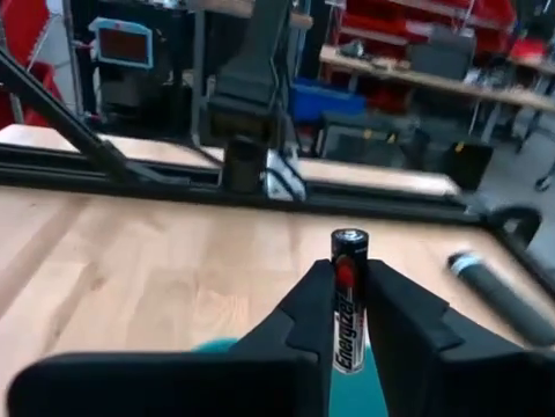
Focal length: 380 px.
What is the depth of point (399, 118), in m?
3.241
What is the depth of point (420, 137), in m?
2.389
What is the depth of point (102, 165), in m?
0.434
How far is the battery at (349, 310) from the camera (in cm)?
11.0
